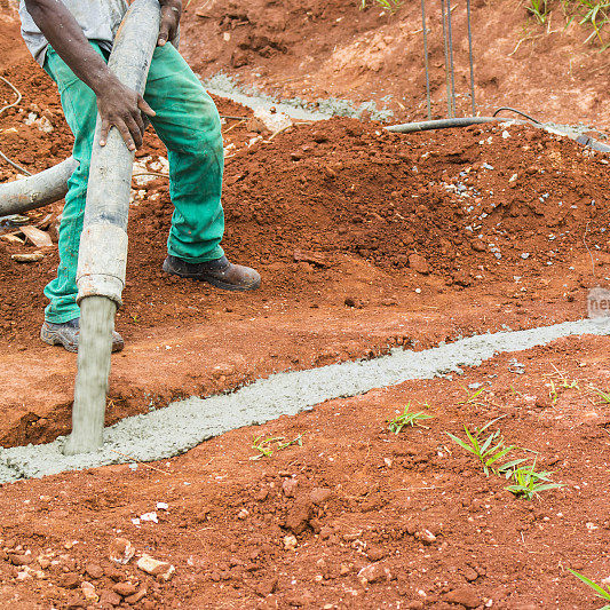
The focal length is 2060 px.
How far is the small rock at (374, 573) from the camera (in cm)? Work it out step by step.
Opposite edges: (358, 576), (389, 570)
Physical size ~ 8.6 cm
Size in pixels = sqrt((389 - 358)**2 + (576 - 570)**2) = 32 px
Depth = focal length * physical size / size in pixels = 2060 * 8.6 / 32 = 553.6 cm
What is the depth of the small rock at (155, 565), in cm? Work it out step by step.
Opposite edges: (137, 559), (172, 573)
Physical size ~ 10.0 cm
Size in pixels = sqrt((172 - 137)**2 + (573 - 559)**2) = 38 px
Depth = focal length * physical size / size in pixels = 2060 * 10.0 / 38 = 542.1 cm
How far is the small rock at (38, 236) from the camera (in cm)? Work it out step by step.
Opposite edges: (19, 228), (52, 244)
Physical size ~ 12.8 cm
Size in pixels = sqrt((52 - 19)**2 + (244 - 228)**2) = 37 px
Depth = focal length * physical size / size in pixels = 2060 * 12.8 / 37 = 712.6 cm
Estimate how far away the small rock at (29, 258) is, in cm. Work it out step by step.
Opposite edges: (11, 258), (44, 256)
Physical size ~ 11.1 cm
Size in pixels = sqrt((44 - 11)**2 + (258 - 256)**2) = 33 px
Depth = focal length * physical size / size in pixels = 2060 * 11.1 / 33 = 692.9 cm
